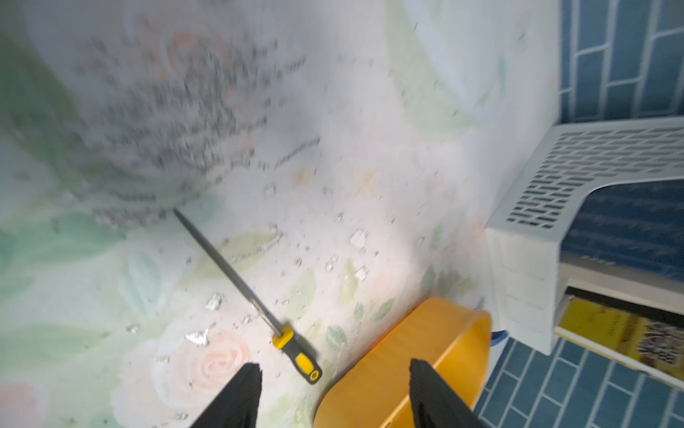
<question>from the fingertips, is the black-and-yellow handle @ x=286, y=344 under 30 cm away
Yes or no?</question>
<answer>Yes.</answer>
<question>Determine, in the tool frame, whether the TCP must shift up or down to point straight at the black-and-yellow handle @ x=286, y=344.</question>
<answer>Down.</answer>
